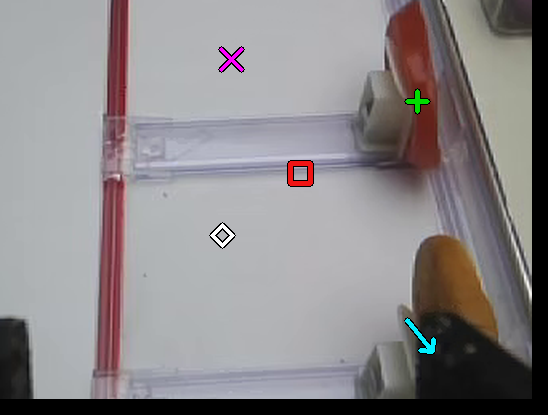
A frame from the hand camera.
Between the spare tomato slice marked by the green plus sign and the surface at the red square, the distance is 7 cm.
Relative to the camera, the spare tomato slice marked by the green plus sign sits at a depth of 36 cm.
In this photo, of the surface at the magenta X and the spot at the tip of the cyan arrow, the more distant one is the surface at the magenta X.
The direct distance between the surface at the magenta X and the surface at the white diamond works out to 12 cm.
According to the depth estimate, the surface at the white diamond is 38 cm from the camera.
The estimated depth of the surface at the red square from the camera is 40 cm.
